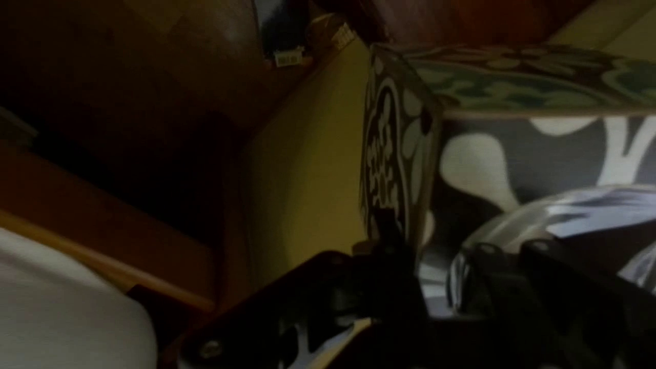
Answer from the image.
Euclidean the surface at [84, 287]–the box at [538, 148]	16.3 inches.
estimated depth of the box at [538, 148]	4.3 inches.
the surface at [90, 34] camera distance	28.5 inches.
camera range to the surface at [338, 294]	4.6 inches.
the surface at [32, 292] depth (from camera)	12.7 inches.
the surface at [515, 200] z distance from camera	4.5 inches.
